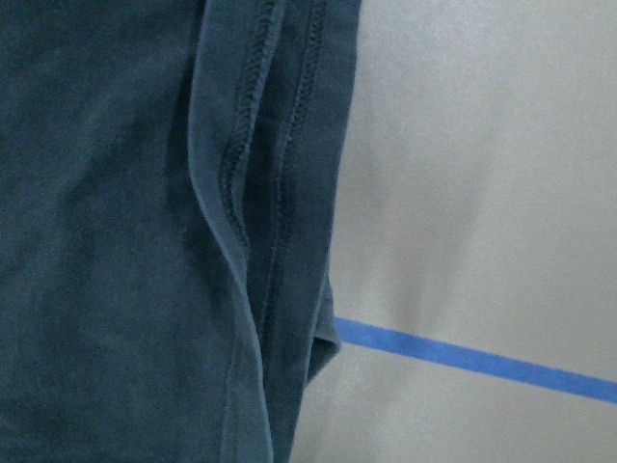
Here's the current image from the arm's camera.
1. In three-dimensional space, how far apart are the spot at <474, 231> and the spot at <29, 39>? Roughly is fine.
Roughly 182 mm.
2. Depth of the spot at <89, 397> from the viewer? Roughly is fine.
Roughly 172 mm.
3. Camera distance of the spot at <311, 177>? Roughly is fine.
Roughly 160 mm.
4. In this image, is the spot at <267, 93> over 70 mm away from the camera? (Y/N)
Y.
